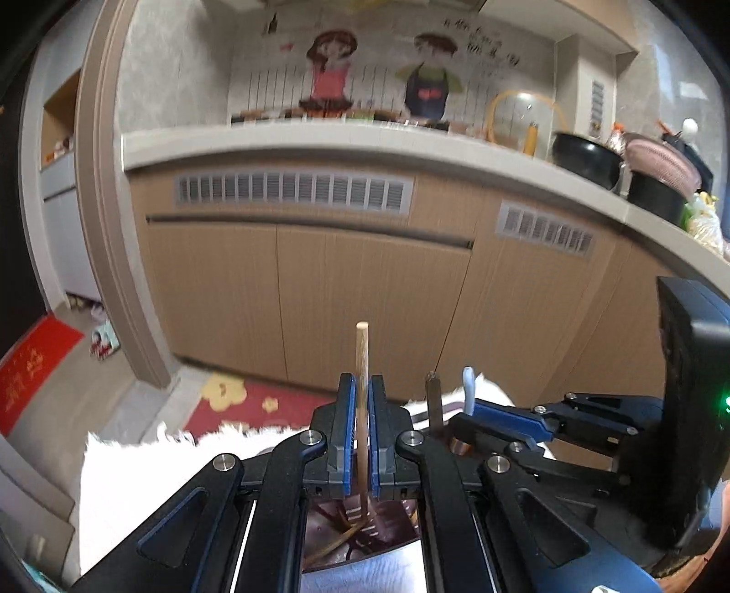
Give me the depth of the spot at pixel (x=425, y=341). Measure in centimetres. 72.6cm
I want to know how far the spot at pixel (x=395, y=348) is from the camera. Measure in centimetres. 75.1cm
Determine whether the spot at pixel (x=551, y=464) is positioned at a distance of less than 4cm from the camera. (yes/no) No
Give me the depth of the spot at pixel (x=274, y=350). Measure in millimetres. 812mm
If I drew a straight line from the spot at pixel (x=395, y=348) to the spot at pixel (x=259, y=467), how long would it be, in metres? 0.694m
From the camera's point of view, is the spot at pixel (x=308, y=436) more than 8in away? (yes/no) No
